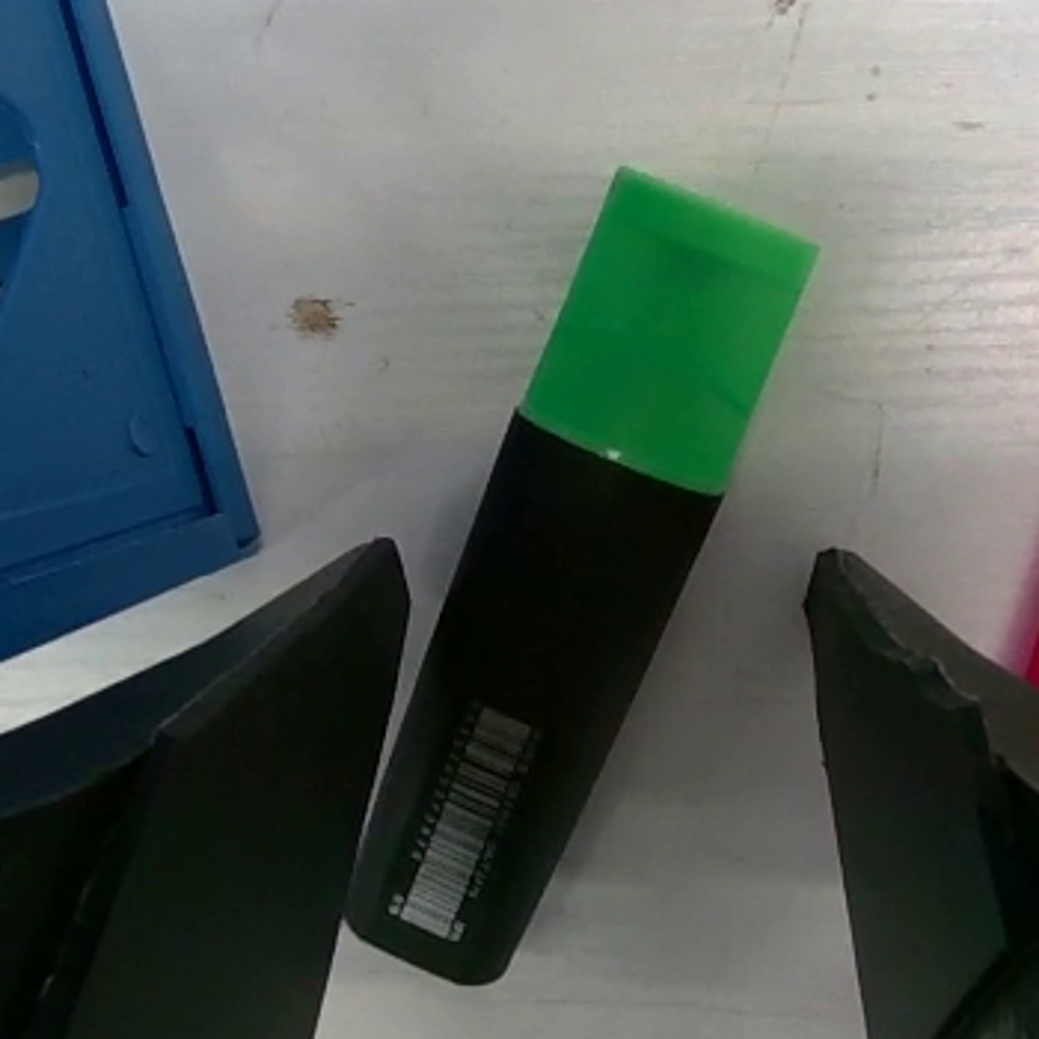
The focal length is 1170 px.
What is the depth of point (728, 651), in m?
0.15
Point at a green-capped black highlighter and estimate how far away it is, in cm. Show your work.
Location: (589, 559)
Edge pixels: (404, 959), (724, 207)
Size in pixels = √((724 - 404)² + (959 - 207)²) = 817 px
Actual size ≈ 10.4 cm
Distance from the camera = focal length · actual size / size in pixels = 1170 · 10.4 / 817 = 14.9 cm
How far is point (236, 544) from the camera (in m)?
0.15
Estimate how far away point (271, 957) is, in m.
0.10
